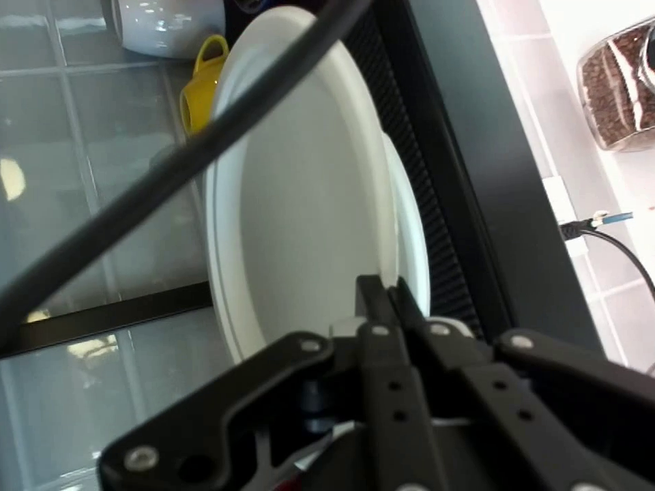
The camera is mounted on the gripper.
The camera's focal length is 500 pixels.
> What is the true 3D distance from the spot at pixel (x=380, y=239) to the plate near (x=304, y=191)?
approximately 6.6cm
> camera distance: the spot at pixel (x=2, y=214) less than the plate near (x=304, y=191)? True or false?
false
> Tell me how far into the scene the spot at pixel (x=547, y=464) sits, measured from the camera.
approximately 7.7cm
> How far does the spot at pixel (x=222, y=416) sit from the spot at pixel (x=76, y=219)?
approximately 46.9cm
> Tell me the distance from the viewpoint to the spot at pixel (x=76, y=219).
approximately 49.4cm
